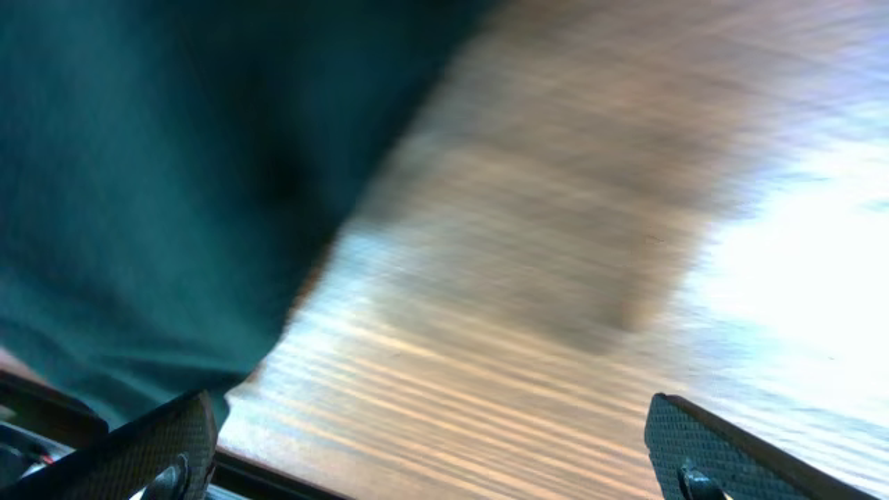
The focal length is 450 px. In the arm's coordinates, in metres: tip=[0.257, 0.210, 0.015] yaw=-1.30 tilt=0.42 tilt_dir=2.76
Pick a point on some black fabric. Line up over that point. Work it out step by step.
Black fabric: at (204, 117)
Where the gripper would land: (469, 311)
Error right in the picture ≈ -0.059 m
Error up in the picture ≈ 0.045 m
Picture right, in the arm's axes = (cos(yaw), sin(yaw)) = (cos(-1.30), sin(-1.30)) = (0.267, -0.964)
Picture up, in the arm's axes = (-sin(yaw), cos(yaw)) = (0.964, 0.267)
Move = error right * picture right + error up * picture up = -0.059 * (0.267, -0.964) + 0.045 * (0.964, 0.267) = (0.028, 0.069) m
New position = tip + move = (0.257, 0.210) + (0.028, 0.069) = (0.285, 0.279) m
Length of the move = sqrt(0.028^2 + 0.069^2) = 0.074 m
Already lined up (within 0.02 m)? 0.074 >= 0.02, so no
